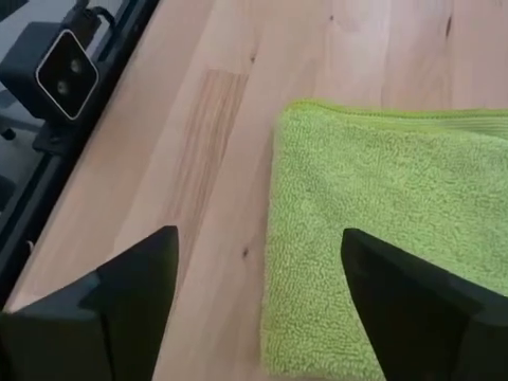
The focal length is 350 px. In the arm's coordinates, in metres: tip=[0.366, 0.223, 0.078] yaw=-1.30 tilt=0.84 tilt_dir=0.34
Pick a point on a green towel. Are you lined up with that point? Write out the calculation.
Green towel: at (442, 180)
Going straight down, the gripper lands at: (267, 296)
Offset right in the picture ≈ 0.106 m
Offset up in the picture ≈ 0.064 m
Picture right, in the arm's axes = (cos(yaw), sin(yaw)) = (cos(-1.30), sin(-1.30)) = (0.267, -0.964)
Picture up, in the arm's axes = (-sin(yaw), cos(yaw)) = (0.964, 0.267)
Move = offset right · picture right + offset up · picture up = 0.106 · (0.267, -0.964) + 0.064 · (0.964, 0.267) = (0.090, -0.085) m
New position = tip + move = (0.366, 0.223) + (0.090, -0.085) = (0.456, 0.138) m
Length of the move = √(0.090² + (-0.085)²) = 0.124 m
Lined up (within 0.02 m)? 0.124 ≥ 0.02, so no
